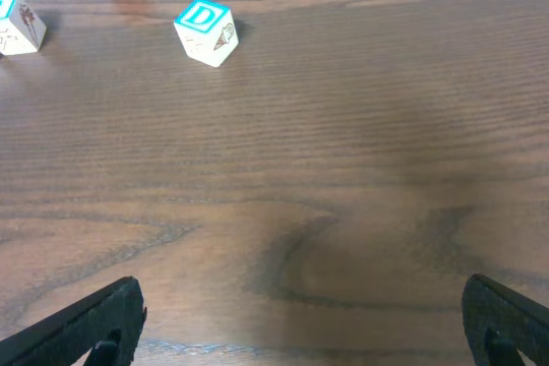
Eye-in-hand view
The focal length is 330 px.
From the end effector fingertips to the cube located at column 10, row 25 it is 0.301 m.
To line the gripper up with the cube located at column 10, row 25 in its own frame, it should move 0.215 m left and 0.075 m up.
